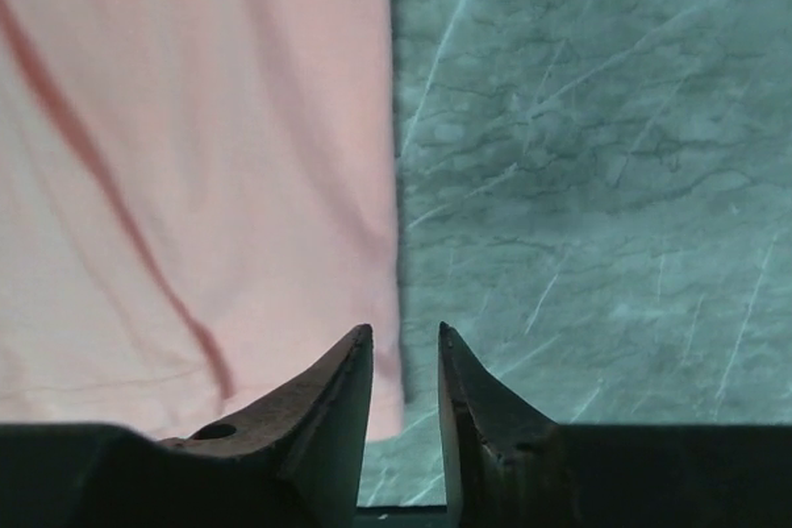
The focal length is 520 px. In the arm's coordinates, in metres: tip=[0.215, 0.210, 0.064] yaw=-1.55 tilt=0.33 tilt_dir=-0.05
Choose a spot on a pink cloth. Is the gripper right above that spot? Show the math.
Pink cloth: pixel (194, 212)
Spot straight below the gripper: (406, 247)
Offset right in the image ≈ -0.077 m
Offset up in the image ≈ 0.017 m
Image right, in the arm's axes = (cos(yaw), sin(yaw)) = (cos(-1.55), sin(-1.55)) = (0.021, -1.000)
Image up, in the arm's axes = (-sin(yaw), cos(yaw)) = (1.000, 0.021)
Move = offset right × image right + offset up × image up = -0.077 × (0.021, -1.000) + 0.017 × (1.000, 0.021) = (0.015, 0.077) m
Target = tip + move = (0.215, 0.210) + (0.015, 0.077) = (0.230, 0.287) m
Distance to move = √(0.015² + 0.077²) = 0.078 m
Lined up (within 0.02 m)? 0.078 ≥ 0.02, so no
